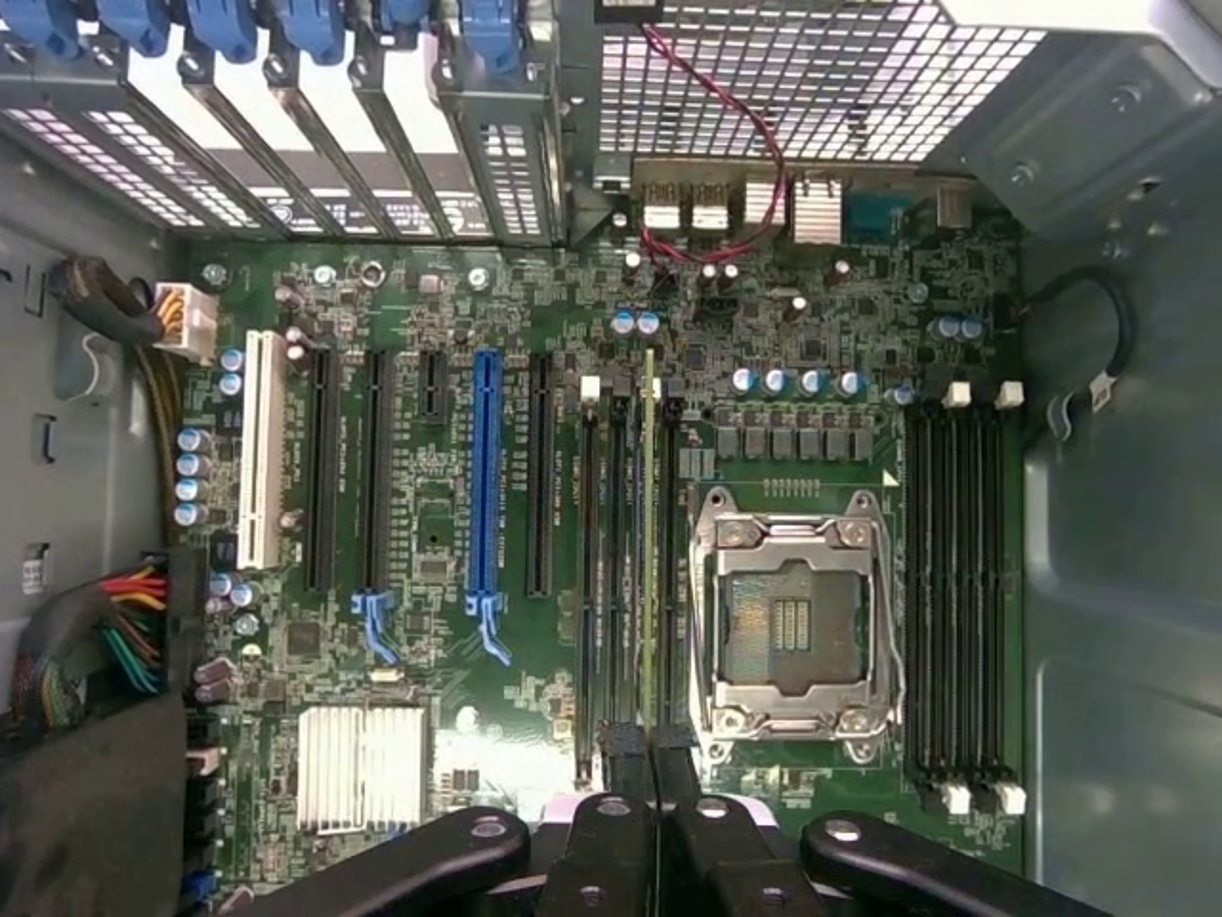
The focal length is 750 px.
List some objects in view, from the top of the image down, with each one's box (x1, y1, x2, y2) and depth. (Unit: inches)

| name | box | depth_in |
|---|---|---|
| red wire | [640, 25, 787, 264] | 7.2 |
| green computer motherboard | [185, 220, 1022, 892] | 11.2 |
| white power connector | [155, 283, 218, 365] | 10.7 |
| white expansion slot | [237, 331, 286, 569] | 10.7 |
| blue expansion slot | [466, 350, 510, 665] | 10.9 |
| black memory slot | [302, 350, 340, 592] | 11.1 |
| black memory slot | [357, 352, 395, 592] | 11.2 |
| black expansion slot | [418, 352, 449, 426] | 11.3 |
| black memory slot | [525, 353, 556, 598] | 11.3 |
| black memory slot | [600, 395, 630, 722] | 11.2 |
| black memory slot | [657, 397, 684, 724] | 11.3 |
| black memory slot | [905, 407, 932, 781] | 11.5 |
| black memory slot | [575, 409, 600, 781] | 11.4 |
| black memory slot | [930, 411, 953, 781] | 11.3 |
| black memory slot | [962, 413, 989, 781] | 11.4 |
| black memory slot | [981, 415, 1008, 776] | 11.5 |
| multicolored wire bundle | [101, 565, 166, 693] | 9.7 |
| silver heatsink | [296, 707, 428, 833] | 10.7 |

